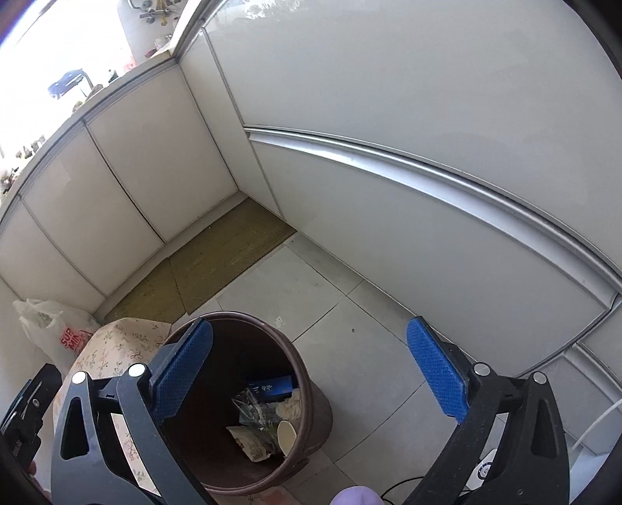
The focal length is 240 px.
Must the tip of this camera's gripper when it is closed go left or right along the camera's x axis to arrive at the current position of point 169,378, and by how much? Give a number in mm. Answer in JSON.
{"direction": "left", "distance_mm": 50}

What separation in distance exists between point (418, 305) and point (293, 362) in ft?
0.888

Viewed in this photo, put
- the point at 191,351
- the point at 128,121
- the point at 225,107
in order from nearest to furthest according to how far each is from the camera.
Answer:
1. the point at 191,351
2. the point at 225,107
3. the point at 128,121

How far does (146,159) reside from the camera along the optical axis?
0.682m

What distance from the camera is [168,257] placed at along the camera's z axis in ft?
3.105

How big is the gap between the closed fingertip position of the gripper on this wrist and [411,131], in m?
0.200

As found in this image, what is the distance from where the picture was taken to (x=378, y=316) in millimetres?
554

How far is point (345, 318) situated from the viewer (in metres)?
0.576

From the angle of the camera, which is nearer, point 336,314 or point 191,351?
point 191,351

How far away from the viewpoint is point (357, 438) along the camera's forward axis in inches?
14.85

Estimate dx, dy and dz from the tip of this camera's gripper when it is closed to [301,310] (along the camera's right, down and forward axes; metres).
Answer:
(-0.028, 0.113, 0.496)

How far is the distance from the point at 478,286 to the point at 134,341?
0.665m

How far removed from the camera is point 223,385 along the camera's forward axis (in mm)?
404

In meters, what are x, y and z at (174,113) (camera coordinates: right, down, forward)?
(-0.501, -0.513, 0.660)

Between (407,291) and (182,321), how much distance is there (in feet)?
2.279

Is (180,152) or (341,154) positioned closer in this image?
(341,154)

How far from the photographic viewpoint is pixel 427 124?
181 mm

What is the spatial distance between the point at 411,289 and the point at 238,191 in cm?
88.2

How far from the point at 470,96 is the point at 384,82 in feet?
0.293

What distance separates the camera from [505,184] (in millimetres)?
149

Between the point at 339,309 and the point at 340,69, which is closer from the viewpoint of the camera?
the point at 340,69

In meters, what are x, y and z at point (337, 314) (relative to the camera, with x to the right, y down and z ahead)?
(0.066, 0.153, 0.589)

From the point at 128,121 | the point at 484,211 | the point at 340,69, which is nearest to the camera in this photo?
the point at 484,211

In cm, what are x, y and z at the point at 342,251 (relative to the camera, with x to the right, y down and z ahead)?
(7.1, -0.5, 53.9)

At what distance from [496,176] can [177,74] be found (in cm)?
96.6

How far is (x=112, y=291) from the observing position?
0.790 meters

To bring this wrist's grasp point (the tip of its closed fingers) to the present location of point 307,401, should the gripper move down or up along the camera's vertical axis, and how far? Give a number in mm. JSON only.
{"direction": "down", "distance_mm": 115}
